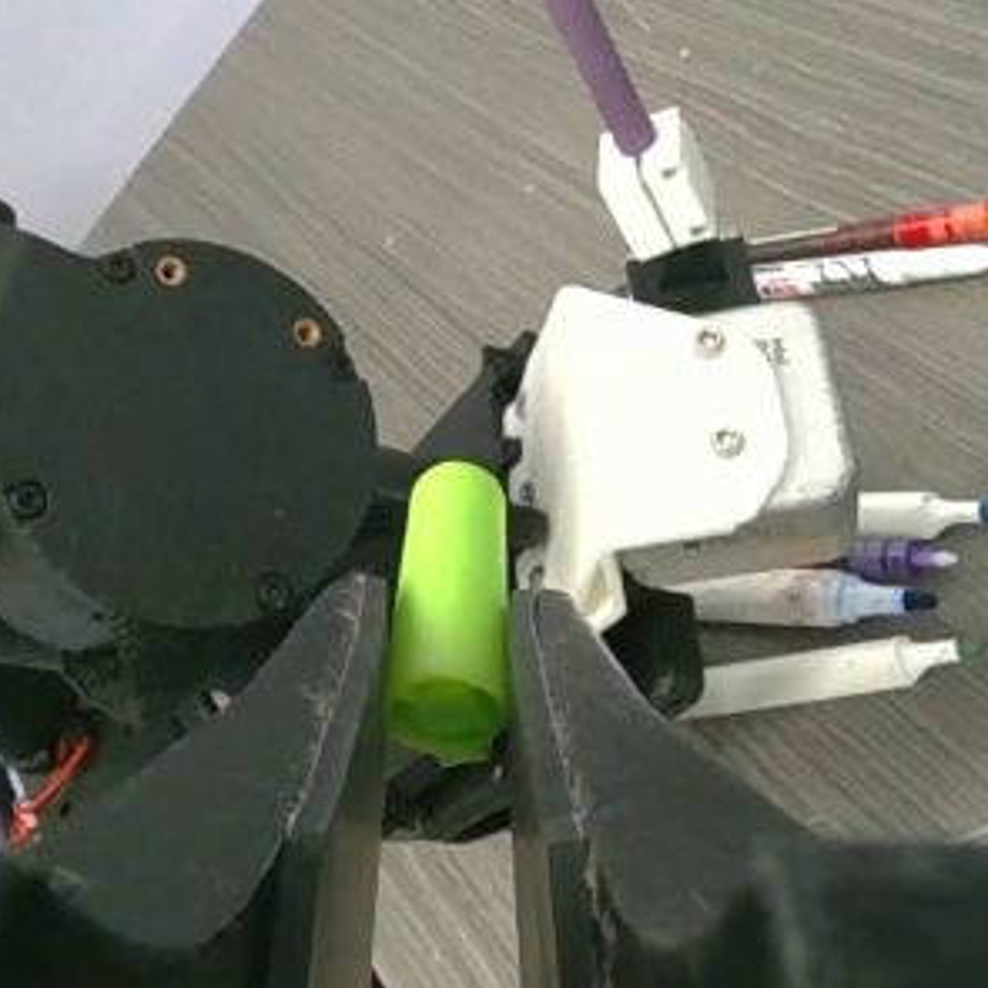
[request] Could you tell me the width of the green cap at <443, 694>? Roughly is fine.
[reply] About 1 cm, judging by the image.
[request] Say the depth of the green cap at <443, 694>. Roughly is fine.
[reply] I'd estimate 13 cm.
